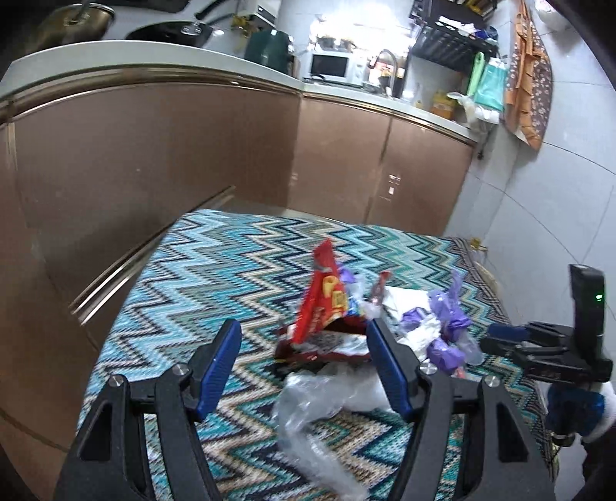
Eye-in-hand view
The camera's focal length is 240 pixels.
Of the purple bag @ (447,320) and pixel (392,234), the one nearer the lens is the purple bag @ (447,320).
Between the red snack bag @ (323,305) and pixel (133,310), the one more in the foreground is the red snack bag @ (323,305).
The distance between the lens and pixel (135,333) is 20 centimetres.
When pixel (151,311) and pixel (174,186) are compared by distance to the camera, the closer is pixel (151,311).
